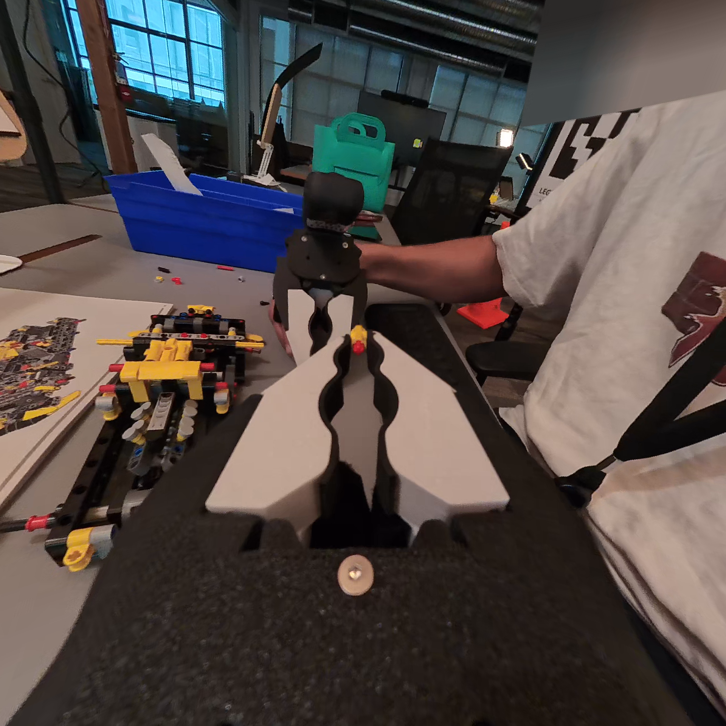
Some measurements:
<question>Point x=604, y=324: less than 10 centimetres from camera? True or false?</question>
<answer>false</answer>
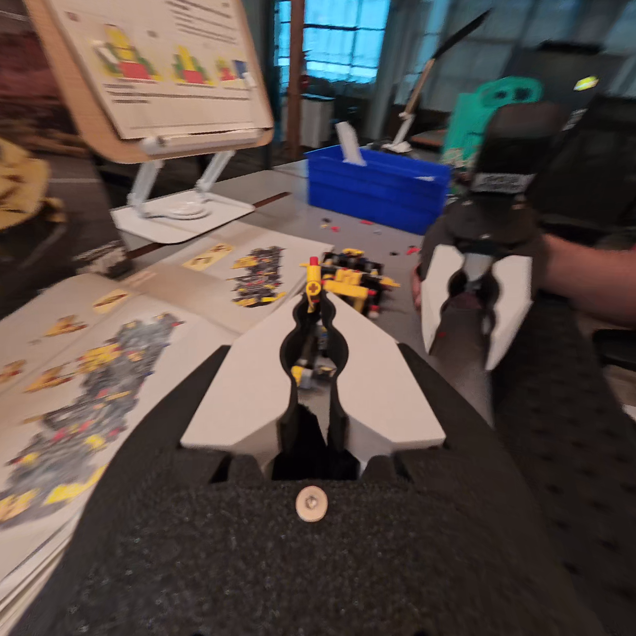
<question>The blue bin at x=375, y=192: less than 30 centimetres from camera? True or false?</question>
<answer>false</answer>
